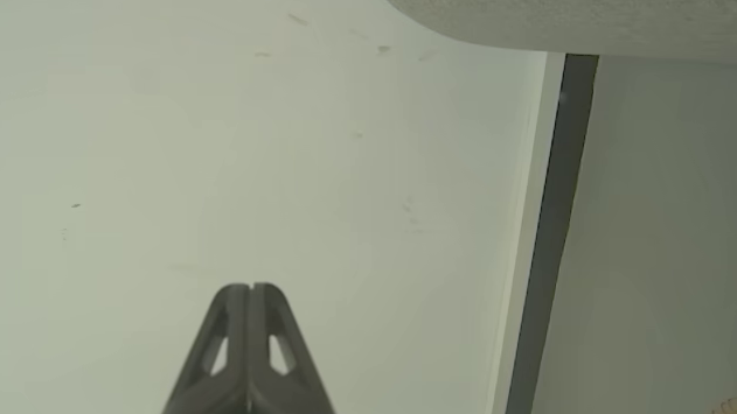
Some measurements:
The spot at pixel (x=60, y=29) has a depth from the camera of 530 mm.
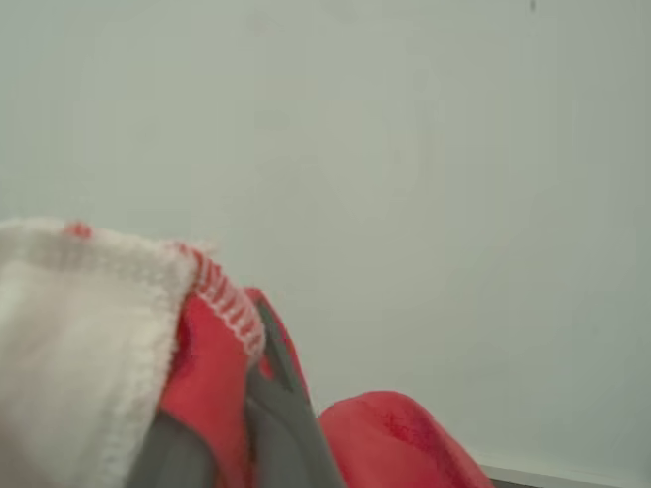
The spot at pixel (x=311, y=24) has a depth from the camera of 500 mm.
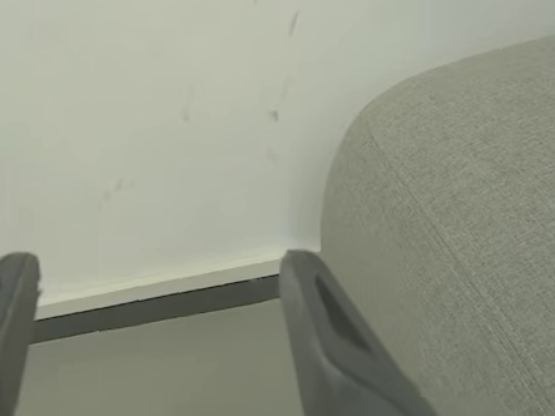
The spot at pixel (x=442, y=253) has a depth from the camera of 348 mm.
